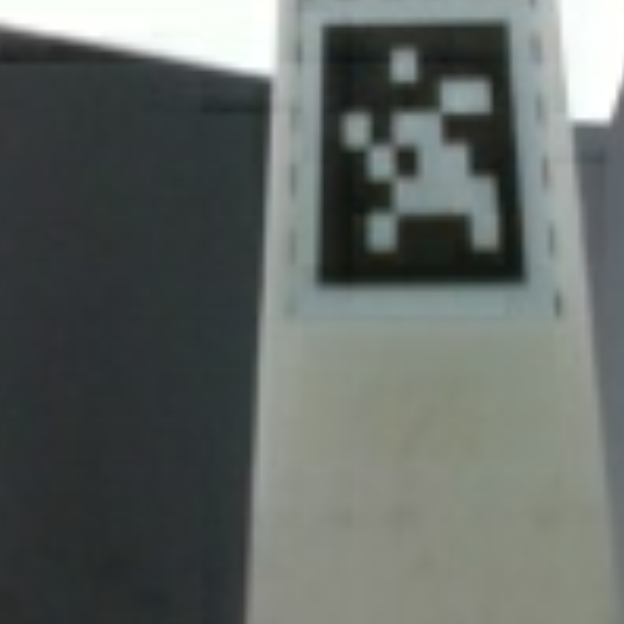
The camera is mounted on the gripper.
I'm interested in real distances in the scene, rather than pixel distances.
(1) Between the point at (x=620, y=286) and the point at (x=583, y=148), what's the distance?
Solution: Close to 3 centimeters.
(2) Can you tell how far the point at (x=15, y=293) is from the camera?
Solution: It's roughly 26 centimeters from the lens.
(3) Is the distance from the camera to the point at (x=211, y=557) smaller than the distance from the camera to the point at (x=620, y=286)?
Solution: No
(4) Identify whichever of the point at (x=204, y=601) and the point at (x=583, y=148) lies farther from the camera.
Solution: The point at (x=204, y=601).
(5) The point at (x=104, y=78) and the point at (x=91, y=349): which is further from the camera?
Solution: It's the point at (x=91, y=349).
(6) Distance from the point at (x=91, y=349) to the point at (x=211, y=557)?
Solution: They're about 6 centimeters apart.
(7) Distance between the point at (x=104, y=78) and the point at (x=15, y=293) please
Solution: About 5 centimeters.
